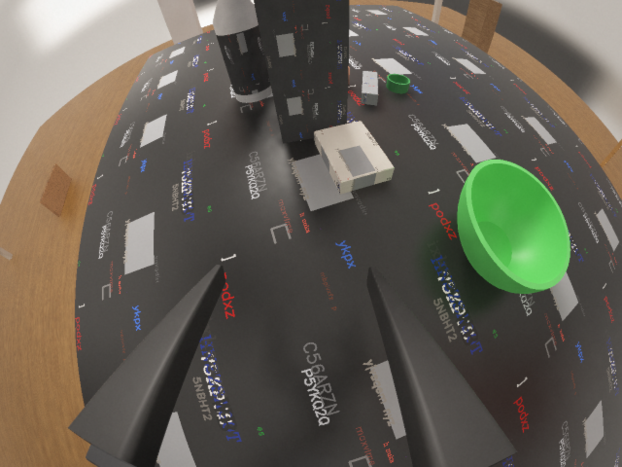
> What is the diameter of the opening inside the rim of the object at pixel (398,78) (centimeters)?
3
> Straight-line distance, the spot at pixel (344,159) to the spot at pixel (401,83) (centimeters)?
23
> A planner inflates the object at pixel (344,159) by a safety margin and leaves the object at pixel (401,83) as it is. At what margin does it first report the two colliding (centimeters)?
13
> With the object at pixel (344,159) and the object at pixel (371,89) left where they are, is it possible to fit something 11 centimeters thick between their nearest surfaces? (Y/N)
N
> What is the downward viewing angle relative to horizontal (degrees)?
63
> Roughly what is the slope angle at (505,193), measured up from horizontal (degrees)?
64
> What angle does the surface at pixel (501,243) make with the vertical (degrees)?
90
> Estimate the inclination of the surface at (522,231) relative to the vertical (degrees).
40
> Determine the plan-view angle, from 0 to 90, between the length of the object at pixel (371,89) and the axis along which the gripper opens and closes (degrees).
80
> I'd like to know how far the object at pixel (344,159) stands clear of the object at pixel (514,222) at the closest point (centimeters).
7
